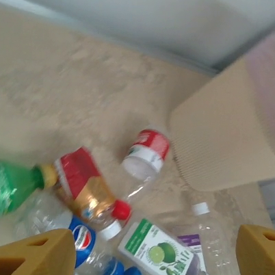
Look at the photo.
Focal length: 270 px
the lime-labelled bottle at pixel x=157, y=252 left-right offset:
7 millimeters to the right
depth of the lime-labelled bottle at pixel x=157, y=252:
376 millimeters
